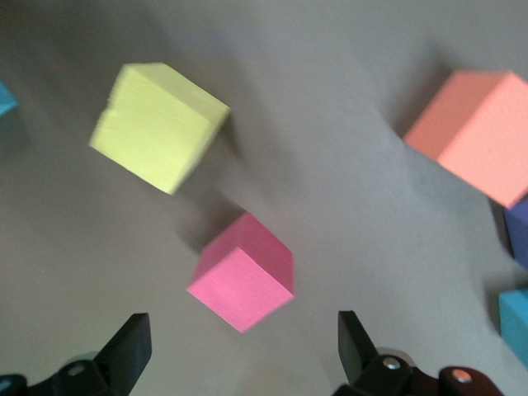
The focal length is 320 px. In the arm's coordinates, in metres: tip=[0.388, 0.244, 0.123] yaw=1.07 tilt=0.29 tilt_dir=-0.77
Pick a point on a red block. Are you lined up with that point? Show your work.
Red block: pixel (241, 281)
Going straight down, the gripper lands at: (263, 211)
Offset right in the picture ≈ -0.014 m
Offset up in the picture ≈ -0.034 m
Picture right, in the arm's axes = (cos(yaw), sin(yaw)) = (cos(1.07), sin(1.07)) = (0.480, 0.877)
Picture up, in the arm's axes = (-sin(yaw), cos(yaw)) = (-0.877, 0.480)
Move = offset right × picture right + offset up × picture up = -0.014 × (0.480, 0.877) + (-0.034) × (-0.877, 0.480) = (0.023, -0.029) m
Goal = tip + move = (0.388, 0.244) + (0.023, -0.029) = (0.411, 0.215) m
Length of the move = √(0.023² + (-0.029)²) = 0.037 m
Lined up (within 0.02 m)? 0.037 ≥ 0.02, so no
